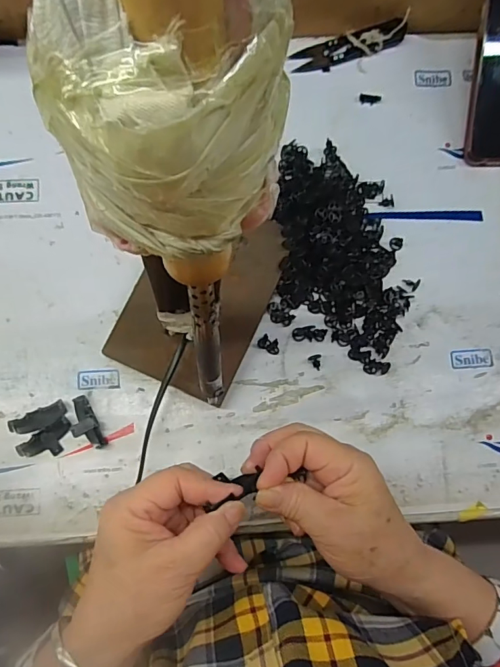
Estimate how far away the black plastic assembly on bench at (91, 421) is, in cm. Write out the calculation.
Edge pixels: (76, 397), (99, 448)
Real size ≈ 4.4 cm
Size in pixels = √((99 - 76)² + (448 - 397)²) = 56 px
Focal length ≈ 450 px
Depth = focal length · real size / size in pixels = 450 · 4.4 / 56 = 35.4 cm
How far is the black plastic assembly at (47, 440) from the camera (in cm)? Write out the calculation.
Edge pixels: (18, 454), (71, 425)
Real size ≈ 4.6 cm
Size in pixels = √((71 - 18)² + (454 - 425)²) = 60 px
Depth = focal length · real size / size in pixels = 450 · 4.6 / 60 = 34.5 cm
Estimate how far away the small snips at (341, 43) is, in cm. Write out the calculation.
Edge pixels: (292, 70), (407, 27)
Real size ≈ 10.7 cm
Size in pixels = √((407 - 292)² + (70 - 27)²) = 123 px
Depth = focal length · real size / size in pixels = 450 · 10.7 / 123 = 39.1 cm
